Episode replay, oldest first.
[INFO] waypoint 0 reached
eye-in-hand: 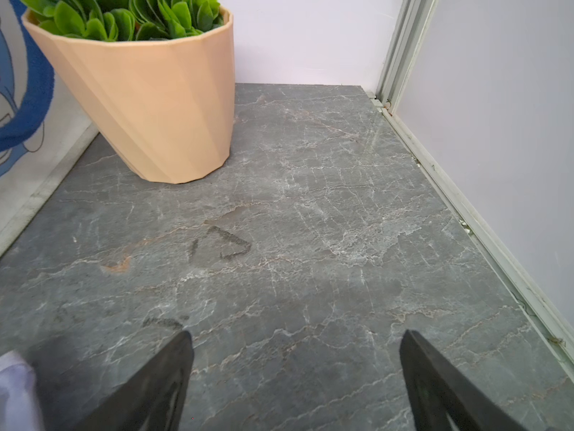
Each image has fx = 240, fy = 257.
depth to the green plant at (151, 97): 169 mm
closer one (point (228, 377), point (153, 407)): point (153, 407)
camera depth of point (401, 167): 284 mm
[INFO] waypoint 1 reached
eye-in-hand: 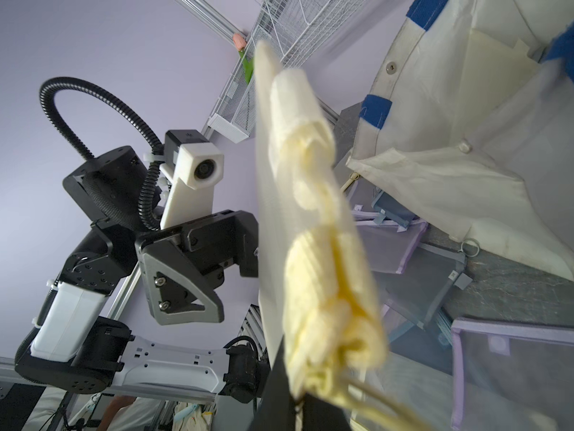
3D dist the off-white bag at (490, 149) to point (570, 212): 121 mm
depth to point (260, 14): 616 mm
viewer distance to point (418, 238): 394 mm
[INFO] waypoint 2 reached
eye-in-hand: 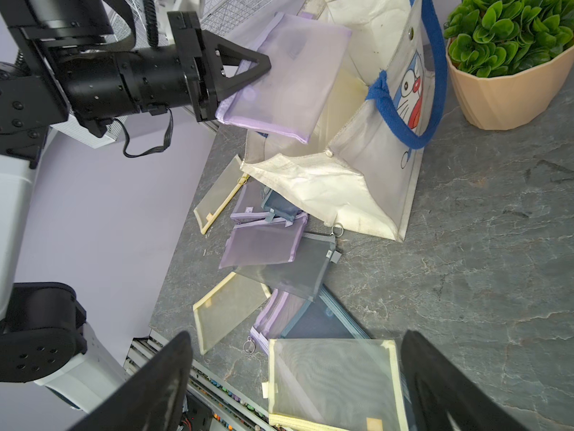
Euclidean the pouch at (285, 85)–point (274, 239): 309 mm
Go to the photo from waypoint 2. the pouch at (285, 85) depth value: 262 mm
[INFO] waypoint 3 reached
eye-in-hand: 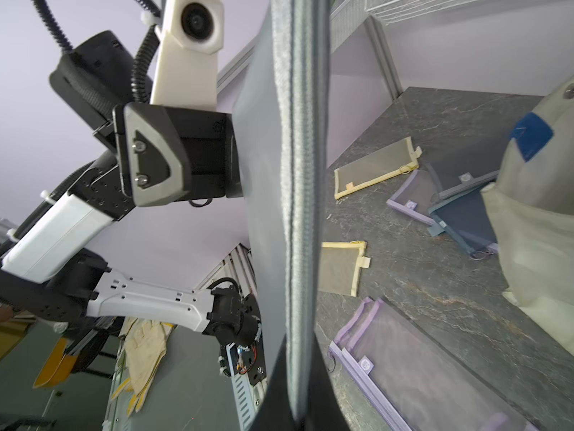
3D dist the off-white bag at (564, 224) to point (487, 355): 235 mm
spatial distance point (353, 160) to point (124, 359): 942 mm
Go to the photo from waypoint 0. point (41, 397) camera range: 142 mm
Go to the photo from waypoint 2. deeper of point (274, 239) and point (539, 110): point (274, 239)
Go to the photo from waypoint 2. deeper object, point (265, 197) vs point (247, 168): point (265, 197)
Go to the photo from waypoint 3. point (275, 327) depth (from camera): 118 mm
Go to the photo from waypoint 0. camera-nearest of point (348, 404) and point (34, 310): point (348, 404)
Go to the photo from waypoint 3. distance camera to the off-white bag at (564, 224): 174 mm
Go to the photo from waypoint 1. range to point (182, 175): 175 mm
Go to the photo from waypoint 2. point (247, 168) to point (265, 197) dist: 269 mm
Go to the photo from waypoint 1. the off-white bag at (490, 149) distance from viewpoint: 164 mm
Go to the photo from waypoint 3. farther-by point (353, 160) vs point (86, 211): 452 mm
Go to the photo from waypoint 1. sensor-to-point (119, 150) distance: 236 mm
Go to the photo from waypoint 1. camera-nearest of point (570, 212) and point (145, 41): point (570, 212)
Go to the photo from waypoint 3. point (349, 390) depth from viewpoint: 404 mm
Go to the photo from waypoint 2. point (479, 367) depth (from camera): 287 mm
